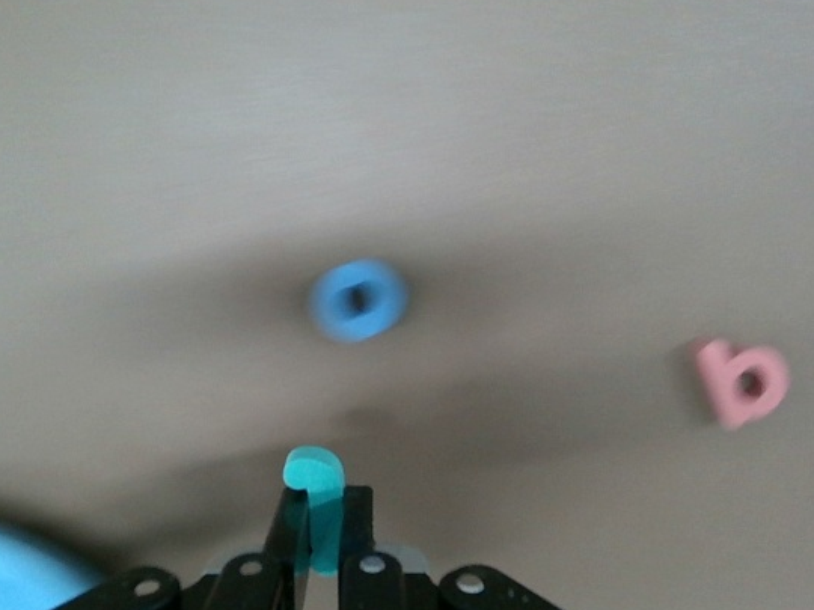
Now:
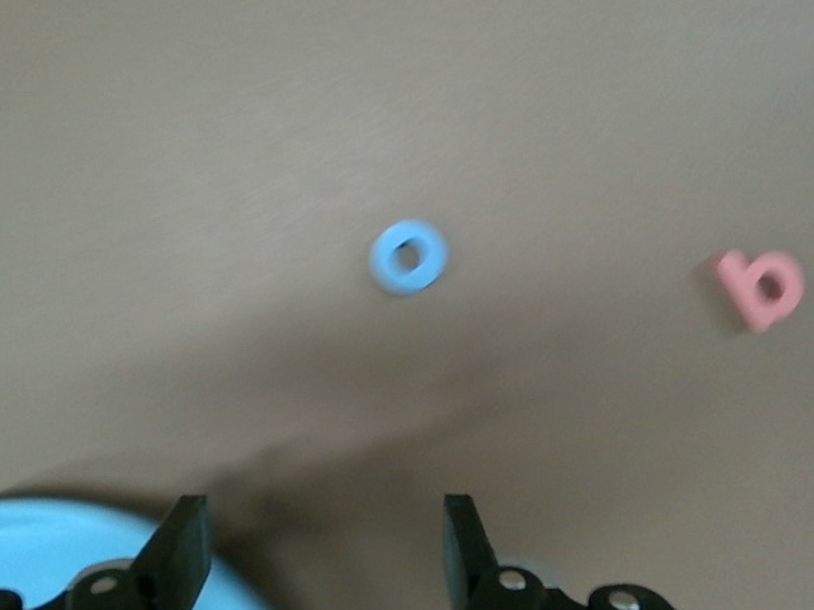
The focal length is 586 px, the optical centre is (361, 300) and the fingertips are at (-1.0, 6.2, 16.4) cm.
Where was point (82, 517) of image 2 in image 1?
out of view
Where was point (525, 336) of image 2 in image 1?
[474, 398]
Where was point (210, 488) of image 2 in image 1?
[112, 506]
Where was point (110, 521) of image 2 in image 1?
out of view
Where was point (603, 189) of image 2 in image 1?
[586, 250]
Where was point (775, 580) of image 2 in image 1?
out of view
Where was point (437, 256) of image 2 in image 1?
[390, 306]
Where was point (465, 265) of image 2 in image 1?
[420, 316]
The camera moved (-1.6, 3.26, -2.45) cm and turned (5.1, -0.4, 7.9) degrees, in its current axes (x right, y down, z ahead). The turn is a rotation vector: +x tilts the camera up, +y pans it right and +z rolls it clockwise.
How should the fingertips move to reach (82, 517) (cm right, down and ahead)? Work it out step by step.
Match in image 1: out of view, so can't triangulate
Estimated depth ≈ 19.4 cm
Right of the camera ≈ -9.4 cm
Down from the camera ≈ 7.3 cm
Offset = (right, down, depth) - fingertips = (-9.4, 7.3, 19.4) - (-1.0, 6.2, 16.4) = (-8.4, 1.1, 3.0) cm
Between the fingers? no
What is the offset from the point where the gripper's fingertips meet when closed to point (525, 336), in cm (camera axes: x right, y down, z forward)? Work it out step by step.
Match in image 1: (474, 398)
Lens distortion: small
Corrected for the turn = (474, 398) rotated by (-5.1, 0.4, -7.9) degrees = (497, 435)
Shift in y = 435 - 336 = 99 px
Pixels from centre = 435 - 300 = 135 px
Depth = (focal length × move down - pixels from centre × move ahead) / shift = (586 × 3.26 - 135 × (-2.45)) / 99 = (1910.36 - (-330.75)) / 99 = 2241.11 / 99 = 22.6 cm
Right of the camera = (x - centre x) × depth / focal length = (525 - 361) × 22.6 / 586 = 6.3 cm
Down from the camera = (y - centre y) × depth / focal length = (336 - 300) × 22.6 / 586 = 1.4 cm
Offset = (right, down, depth) - fingertips = (6.3, 1.4, 22.6) - (-1.0, 6.2, 16.4) = (7.3, -4.8, 6.2) cm
Between the fingers? no
